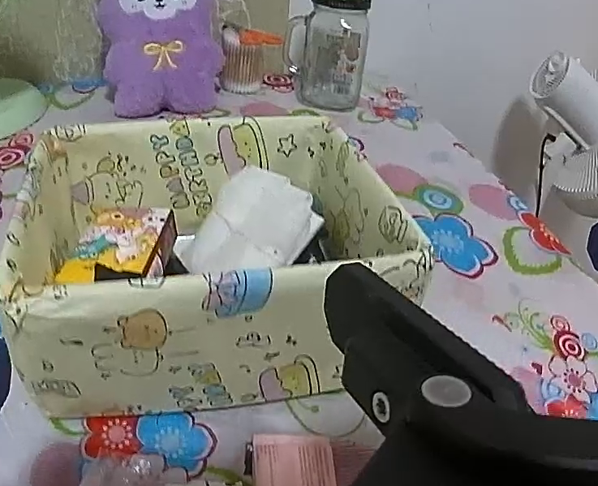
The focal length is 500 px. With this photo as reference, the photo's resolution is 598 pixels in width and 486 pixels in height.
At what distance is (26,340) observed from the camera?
0.584 feet

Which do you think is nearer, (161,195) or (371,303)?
(371,303)

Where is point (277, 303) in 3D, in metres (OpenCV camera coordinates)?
(-0.009, 0.025, 0.208)

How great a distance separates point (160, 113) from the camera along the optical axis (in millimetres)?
539

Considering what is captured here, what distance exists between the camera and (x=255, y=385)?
0.24 metres

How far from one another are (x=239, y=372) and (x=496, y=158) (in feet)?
2.76

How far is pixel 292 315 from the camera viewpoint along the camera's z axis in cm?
21.6

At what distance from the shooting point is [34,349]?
0.18 meters

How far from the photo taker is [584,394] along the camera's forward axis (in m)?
0.29

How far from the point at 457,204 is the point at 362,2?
0.26m

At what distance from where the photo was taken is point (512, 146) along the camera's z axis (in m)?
0.92

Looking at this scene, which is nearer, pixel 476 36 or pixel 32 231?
pixel 32 231

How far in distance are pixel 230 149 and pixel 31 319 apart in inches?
7.29

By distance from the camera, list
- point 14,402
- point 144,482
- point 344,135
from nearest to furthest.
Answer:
point 144,482 → point 14,402 → point 344,135

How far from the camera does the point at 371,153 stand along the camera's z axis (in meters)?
0.51

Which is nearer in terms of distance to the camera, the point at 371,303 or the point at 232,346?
the point at 371,303

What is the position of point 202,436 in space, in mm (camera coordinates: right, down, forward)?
(-46, 101, 241)

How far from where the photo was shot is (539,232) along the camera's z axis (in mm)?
434

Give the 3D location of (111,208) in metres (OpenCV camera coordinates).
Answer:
(-0.125, -0.022, 0.318)

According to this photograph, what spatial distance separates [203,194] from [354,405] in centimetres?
17.0

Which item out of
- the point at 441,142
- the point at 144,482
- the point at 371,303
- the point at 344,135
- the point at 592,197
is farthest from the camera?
the point at 592,197

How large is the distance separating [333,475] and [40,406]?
149 mm

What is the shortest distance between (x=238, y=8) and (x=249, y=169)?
1.361ft
